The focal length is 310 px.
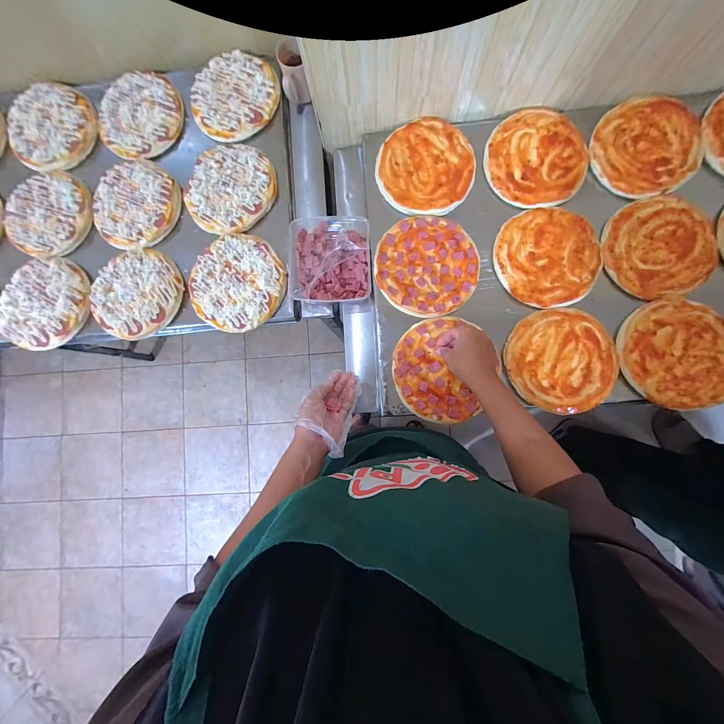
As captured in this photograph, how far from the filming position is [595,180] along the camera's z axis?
0.63 meters

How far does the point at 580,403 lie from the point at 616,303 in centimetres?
21.4

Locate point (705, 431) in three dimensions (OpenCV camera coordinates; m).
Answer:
(1.395, 0.282, 1.268)

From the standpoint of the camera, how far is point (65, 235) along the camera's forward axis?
2.279 ft

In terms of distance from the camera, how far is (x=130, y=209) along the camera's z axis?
26.83 inches

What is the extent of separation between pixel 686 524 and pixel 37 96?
2.57 meters

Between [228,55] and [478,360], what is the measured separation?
0.85 meters

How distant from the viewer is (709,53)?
21.51 inches

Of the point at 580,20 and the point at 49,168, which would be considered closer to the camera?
the point at 580,20

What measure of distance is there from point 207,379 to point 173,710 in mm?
1461

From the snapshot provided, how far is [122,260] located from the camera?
0.67m

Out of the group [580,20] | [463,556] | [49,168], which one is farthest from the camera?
[49,168]

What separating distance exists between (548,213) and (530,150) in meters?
0.14

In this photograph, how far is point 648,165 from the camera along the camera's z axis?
1.999 feet

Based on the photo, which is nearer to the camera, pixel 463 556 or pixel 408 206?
pixel 463 556

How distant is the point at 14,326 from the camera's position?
0.67 m

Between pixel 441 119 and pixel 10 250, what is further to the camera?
pixel 10 250

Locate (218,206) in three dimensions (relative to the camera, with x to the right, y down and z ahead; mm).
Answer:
(-304, -329, 662)

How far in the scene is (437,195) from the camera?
0.64 metres

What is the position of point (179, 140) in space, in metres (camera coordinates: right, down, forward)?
(-0.421, -0.511, 0.720)

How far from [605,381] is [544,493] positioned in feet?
1.19

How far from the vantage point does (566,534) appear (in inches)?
8.57

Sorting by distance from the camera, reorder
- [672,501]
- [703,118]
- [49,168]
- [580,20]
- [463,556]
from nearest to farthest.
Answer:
[463,556], [580,20], [703,118], [49,168], [672,501]
